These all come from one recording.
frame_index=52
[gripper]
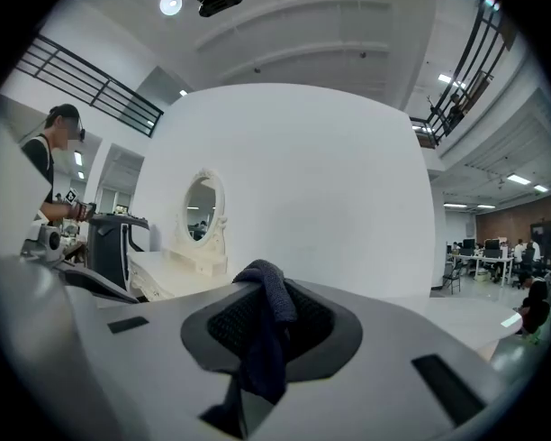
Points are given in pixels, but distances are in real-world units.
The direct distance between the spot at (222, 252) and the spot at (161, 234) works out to one hundred one centimetres.
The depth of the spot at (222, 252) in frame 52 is ninety-six centimetres.
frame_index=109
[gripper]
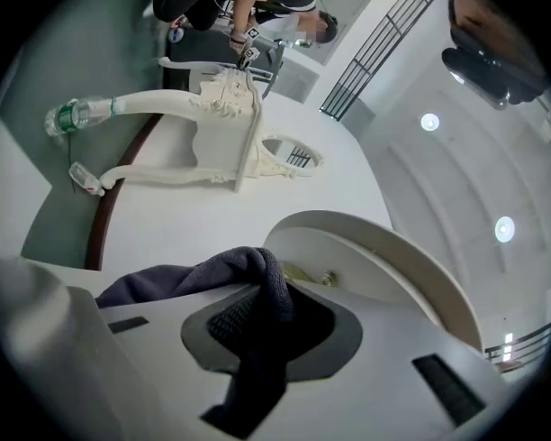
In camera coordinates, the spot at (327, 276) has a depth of thirteen centimetres.
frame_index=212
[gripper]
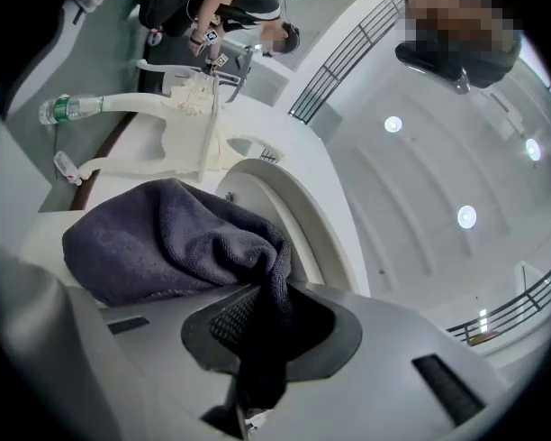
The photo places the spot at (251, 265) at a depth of eleven centimetres.
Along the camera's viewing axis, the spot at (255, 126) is one hundred fifty-six centimetres out.
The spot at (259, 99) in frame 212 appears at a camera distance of two hundred sixty-three centimetres.
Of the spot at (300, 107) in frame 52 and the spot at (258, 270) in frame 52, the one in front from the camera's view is the spot at (258, 270) in frame 52.
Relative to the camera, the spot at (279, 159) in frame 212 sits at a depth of one hundred thirty-four centimetres.
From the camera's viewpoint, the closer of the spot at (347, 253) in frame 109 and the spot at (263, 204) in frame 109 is the spot at (347, 253) in frame 109.
